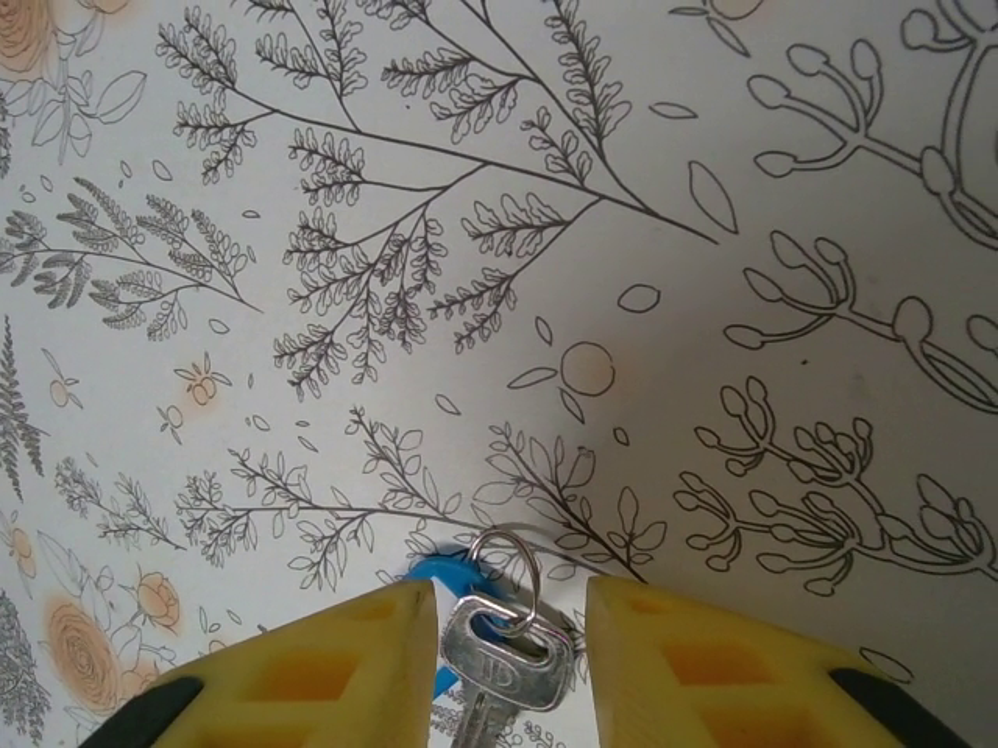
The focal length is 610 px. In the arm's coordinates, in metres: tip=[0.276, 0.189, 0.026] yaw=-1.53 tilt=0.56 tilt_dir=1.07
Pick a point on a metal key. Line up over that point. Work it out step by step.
Metal key: at (507, 681)
Where the gripper would land: (550, 564)
Gap right in the image ~ -0.007 m
Gap up in the image ~ -0.024 m
Image right, in the arm's axes = (cos(yaw), sin(yaw)) = (cos(-1.53), sin(-1.53)) = (0.041, -0.999)
Image up, in the arm's axes = (-sin(yaw), cos(yaw)) = (0.999, 0.041)
Move = gap right * image right + gap up * image up = -0.007 * (0.041, -0.999) + (-0.024) * (0.999, 0.041) = (-0.024, 0.006) m
Goal = tip + move = (0.276, 0.189) + (-0.024, 0.006) = (0.252, 0.195) m
Distance to move = sqrt((-0.024)**2 + 0.006**2) = 0.025 m
Lined up to begin with (within 0.02 m)? 0.025 >= 0.02, so no
